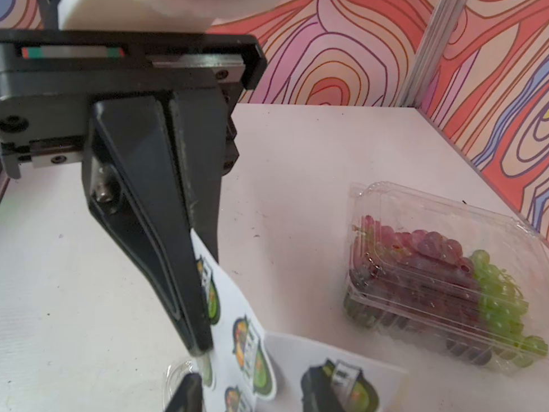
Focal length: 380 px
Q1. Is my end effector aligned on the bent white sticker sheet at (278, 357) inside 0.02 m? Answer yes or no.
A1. yes

